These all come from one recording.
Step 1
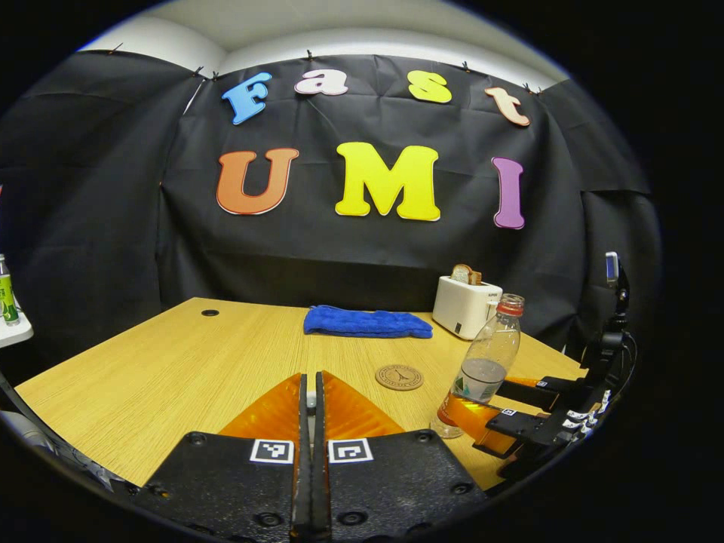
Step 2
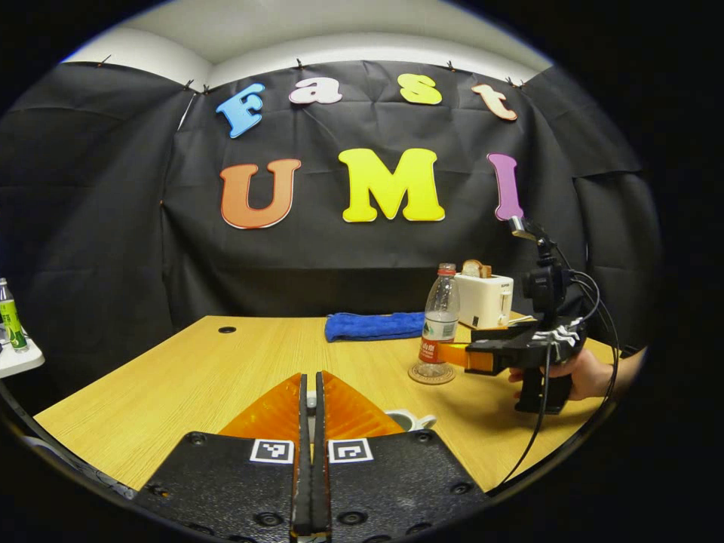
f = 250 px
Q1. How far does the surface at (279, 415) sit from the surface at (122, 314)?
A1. approx 83.5 centimeters

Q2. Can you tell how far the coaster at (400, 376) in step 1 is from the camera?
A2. Estimated at 38.8 centimeters.

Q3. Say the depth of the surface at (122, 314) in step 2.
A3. I'd estimate 47.9 centimeters.

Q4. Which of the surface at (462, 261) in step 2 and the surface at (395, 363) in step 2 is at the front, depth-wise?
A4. The nearer one is the surface at (395, 363) in step 2.

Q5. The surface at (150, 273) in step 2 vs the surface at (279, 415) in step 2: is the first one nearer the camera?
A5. no

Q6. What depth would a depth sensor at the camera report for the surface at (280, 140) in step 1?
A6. Roughly 73.3 centimeters from the viewpoint.

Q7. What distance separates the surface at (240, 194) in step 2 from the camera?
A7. I'd estimate 74.1 centimeters.

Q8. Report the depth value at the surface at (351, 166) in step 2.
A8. The surface at (351, 166) in step 2 sits about 74.6 centimeters away.

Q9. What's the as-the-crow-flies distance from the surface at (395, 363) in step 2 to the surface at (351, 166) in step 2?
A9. Roughly 68.5 centimeters.

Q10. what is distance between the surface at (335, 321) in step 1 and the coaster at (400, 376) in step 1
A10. Approximately 25.7 centimeters.

